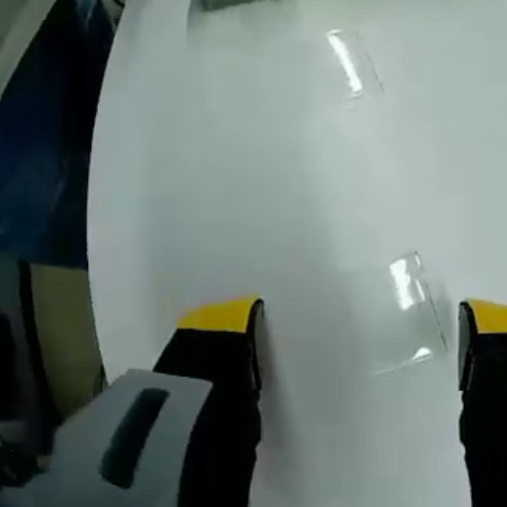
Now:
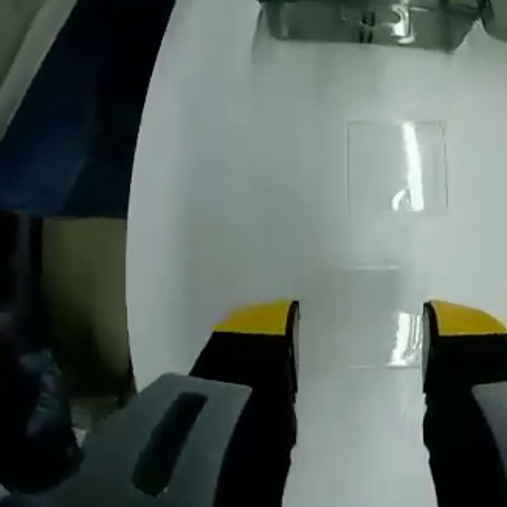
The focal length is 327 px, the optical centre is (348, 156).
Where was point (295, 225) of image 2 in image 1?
[246, 138]
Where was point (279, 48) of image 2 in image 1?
[210, 18]
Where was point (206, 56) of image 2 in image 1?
[152, 42]
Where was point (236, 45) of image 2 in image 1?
[175, 27]
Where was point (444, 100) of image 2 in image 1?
[354, 17]
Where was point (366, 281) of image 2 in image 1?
[326, 169]
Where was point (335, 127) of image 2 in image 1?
[266, 56]
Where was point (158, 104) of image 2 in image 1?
[115, 87]
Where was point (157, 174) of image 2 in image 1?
[117, 140]
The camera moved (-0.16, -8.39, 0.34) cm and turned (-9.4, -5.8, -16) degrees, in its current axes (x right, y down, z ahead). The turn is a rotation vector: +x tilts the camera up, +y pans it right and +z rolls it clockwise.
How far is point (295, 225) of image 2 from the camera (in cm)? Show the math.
Same point in image 1: (246, 138)
Lens distortion: small
Without the rotation = (246, 138) rotated by (9.4, 5.8, 16) degrees = (295, 62)
Shift in y = 62 - 225 = -163 px
Pixels from centre = 62 - 156 = -94 px
Depth = (focal length × move down - pixels from centre × move ahead) / shift = (327 × (-8.39) - (-94) × 0.34) / (-163) = (-2743.53 - (-31.96)) / (-163) = -2711.57 / (-163) = 16.6 cm
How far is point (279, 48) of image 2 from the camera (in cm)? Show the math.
Same point in image 1: (210, 18)
Lens distortion: too large to triangulate
Depth by eye ≈ 18.4 cm
